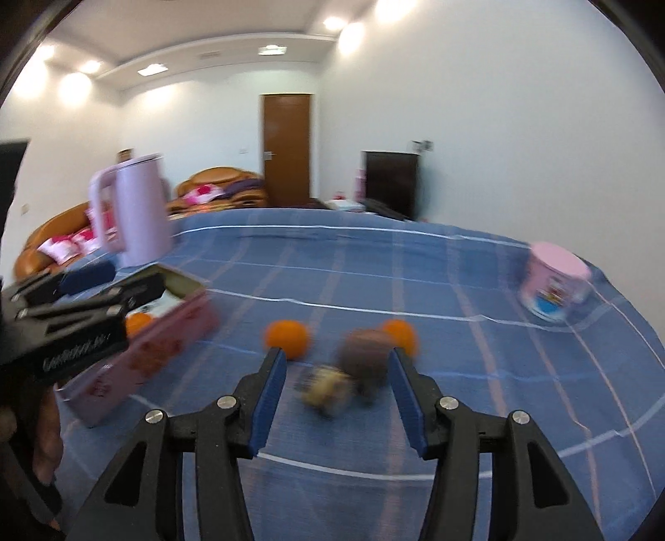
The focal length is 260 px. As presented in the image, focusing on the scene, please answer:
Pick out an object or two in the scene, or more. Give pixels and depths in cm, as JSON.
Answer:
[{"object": "cut half fruit", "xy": [328, 389], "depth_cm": 15.9}, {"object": "brown-purple fruit", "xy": [366, 350], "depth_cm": 17.5}]

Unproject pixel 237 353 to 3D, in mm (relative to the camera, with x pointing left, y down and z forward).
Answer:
(92, 62, 222)

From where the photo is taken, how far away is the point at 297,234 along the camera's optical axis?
1.390 feet

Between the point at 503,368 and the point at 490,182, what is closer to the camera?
the point at 503,368

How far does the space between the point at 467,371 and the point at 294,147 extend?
175.67 inches

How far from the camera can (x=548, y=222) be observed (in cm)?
76.9

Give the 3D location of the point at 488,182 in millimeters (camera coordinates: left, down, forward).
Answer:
(-777, -529, 1048)

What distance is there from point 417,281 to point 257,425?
32.4 cm

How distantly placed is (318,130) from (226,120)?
61.63 inches

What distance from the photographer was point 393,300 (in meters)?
0.309

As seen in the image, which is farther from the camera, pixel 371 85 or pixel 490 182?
pixel 371 85

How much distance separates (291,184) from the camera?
4.132 m

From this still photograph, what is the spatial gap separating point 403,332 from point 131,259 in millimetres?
508

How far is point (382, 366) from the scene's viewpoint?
0.174m

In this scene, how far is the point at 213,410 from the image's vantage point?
6.7 cm

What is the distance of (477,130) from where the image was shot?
3.308ft

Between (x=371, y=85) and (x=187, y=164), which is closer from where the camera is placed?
(x=371, y=85)

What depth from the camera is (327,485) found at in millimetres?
121
